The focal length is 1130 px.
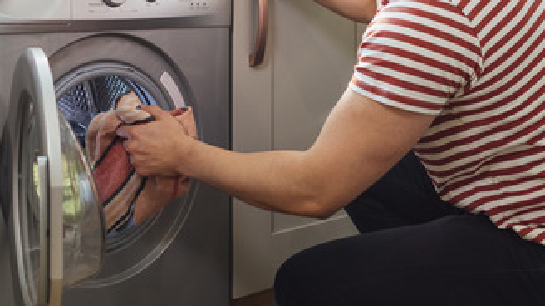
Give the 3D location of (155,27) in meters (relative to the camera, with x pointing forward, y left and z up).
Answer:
(2.02, 0.21, 0.22)

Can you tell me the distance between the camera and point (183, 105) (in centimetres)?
210

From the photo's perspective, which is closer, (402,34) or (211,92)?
(402,34)

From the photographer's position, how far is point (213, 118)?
2.15m

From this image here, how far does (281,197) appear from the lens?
1.63 metres

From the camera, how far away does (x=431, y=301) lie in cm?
171

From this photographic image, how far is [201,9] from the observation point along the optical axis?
2.10 meters

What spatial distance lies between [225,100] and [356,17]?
12.2 inches

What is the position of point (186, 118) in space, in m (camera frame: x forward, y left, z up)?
(1.75, 0.13, 0.05)

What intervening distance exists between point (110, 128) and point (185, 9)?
16.9 inches

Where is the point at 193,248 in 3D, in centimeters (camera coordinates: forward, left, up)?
(216, 15, -18)

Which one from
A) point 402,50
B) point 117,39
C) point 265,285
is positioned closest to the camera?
point 402,50

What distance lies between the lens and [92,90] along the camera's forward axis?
6.58ft

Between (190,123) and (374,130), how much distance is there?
0.33m

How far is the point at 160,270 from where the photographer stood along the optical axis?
210cm

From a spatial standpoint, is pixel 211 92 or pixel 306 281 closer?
pixel 306 281

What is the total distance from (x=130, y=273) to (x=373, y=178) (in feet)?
2.00

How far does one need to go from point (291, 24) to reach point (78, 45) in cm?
56

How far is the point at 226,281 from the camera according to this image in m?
2.25

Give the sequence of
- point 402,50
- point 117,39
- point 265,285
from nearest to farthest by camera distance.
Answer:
point 402,50 → point 117,39 → point 265,285

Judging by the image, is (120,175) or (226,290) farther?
(226,290)

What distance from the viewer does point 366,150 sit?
1.58 m

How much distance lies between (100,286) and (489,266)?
0.70 meters
